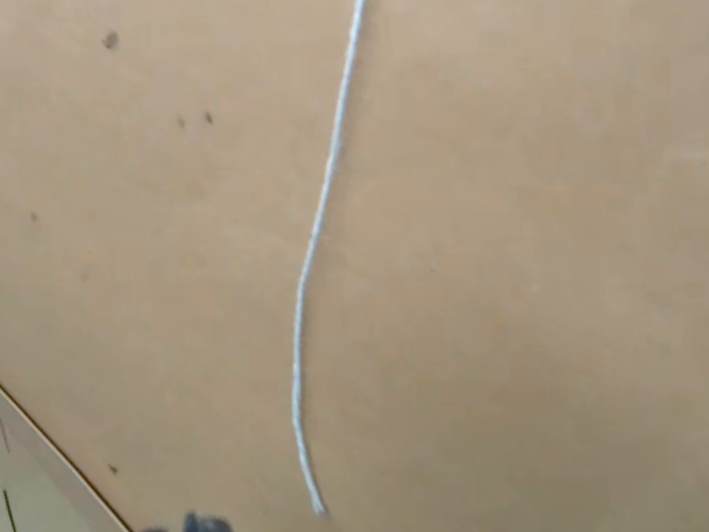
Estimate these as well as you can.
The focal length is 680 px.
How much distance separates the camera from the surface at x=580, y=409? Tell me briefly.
11.6 cm, roughly.
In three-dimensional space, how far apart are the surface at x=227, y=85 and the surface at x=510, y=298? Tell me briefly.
Somewhere around 6.0 cm.
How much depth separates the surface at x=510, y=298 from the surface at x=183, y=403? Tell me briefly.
Approximately 5.0 cm.
